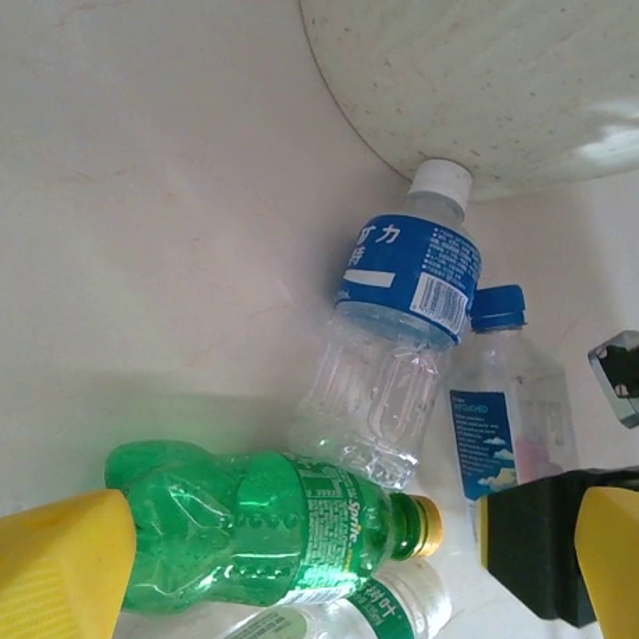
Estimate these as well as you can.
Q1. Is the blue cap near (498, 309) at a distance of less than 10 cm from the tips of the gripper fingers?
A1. no

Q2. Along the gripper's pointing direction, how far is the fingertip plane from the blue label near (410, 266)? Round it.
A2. I'd say 16 cm.

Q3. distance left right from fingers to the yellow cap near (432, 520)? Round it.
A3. Estimate: 4 cm to the right.

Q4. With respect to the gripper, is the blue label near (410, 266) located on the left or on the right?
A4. Right, I think.

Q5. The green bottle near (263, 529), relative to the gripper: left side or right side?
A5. That's left.

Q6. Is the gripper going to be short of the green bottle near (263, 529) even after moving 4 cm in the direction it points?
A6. yes

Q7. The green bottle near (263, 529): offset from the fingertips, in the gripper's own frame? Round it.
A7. Go 3 cm to the left, 8 cm down and 7 cm forward.

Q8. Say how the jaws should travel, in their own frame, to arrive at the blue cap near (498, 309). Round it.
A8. In the gripper's own frame, the offset from the fingertips to the blue cap near (498, 309) is 8 cm to the right, 5 cm down and 20 cm forward.

